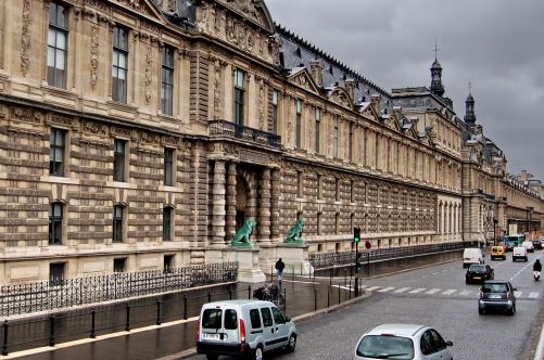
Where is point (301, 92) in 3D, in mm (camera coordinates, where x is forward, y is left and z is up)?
(62196, -2651, 7979)

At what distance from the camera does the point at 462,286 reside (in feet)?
155

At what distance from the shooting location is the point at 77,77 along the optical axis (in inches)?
1342

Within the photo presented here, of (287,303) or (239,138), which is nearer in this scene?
(287,303)

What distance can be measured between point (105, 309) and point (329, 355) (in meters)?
11.9

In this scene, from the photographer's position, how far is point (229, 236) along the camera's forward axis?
1835 inches

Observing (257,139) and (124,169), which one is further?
(257,139)

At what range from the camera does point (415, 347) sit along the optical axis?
51.4 feet

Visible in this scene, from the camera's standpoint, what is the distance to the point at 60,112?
106 ft

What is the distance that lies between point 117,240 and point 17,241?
795 centimetres

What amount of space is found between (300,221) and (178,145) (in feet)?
44.8

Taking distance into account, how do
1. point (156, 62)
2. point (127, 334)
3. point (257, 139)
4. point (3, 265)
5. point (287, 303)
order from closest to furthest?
point (127, 334) → point (3, 265) → point (287, 303) → point (156, 62) → point (257, 139)

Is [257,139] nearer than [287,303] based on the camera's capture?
No

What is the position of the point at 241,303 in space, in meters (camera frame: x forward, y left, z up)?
(20.05, 0.90, -3.65)

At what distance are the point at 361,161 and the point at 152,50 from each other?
41966 millimetres

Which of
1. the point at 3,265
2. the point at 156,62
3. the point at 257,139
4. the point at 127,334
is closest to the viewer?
the point at 127,334

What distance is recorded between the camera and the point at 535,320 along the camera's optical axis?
1217 inches

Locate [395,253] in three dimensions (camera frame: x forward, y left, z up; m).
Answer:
(76.15, -13.66, -8.12)

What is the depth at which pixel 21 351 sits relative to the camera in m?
19.9

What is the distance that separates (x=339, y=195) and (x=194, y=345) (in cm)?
5056

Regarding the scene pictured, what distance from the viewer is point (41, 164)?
1235 inches

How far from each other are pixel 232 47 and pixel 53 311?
83.7ft

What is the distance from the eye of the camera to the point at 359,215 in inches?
3038
